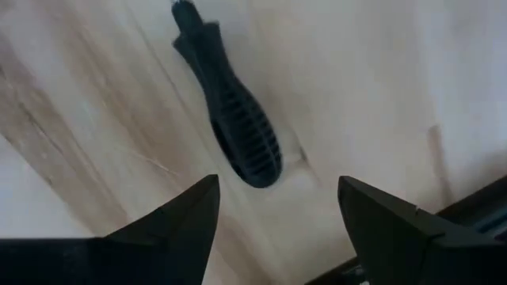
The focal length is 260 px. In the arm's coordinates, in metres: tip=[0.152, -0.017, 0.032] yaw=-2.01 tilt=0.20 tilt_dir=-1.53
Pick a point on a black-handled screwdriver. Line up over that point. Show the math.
Black-handled screwdriver: pixel (237, 130)
Spot straight below the gripper: (270, 170)
Gap right in the picture: about -0.016 m
Gap up in the picture: about 0.020 m
Picture right, in the arm's axes = (cos(yaw), sin(yaw)) = (cos(-2.01), sin(-2.01)) = (-0.425, -0.905)
Picture up, in the arm's axes = (-sin(yaw), cos(yaw)) = (0.905, -0.425)
Move = gap right * picture right + gap up * picture up = -0.016 * (-0.425, -0.905) + 0.020 * (0.905, -0.425) = (0.025, 0.006) m
New position = tip + move = (0.152, -0.017) + (0.025, 0.006) = (0.177, -0.011) m
Distance to move = sqrt(0.025^2 + 0.006^2) = 0.026 m
Lined up to begin with (within 0.02 m)? 0.026 >= 0.02, so no
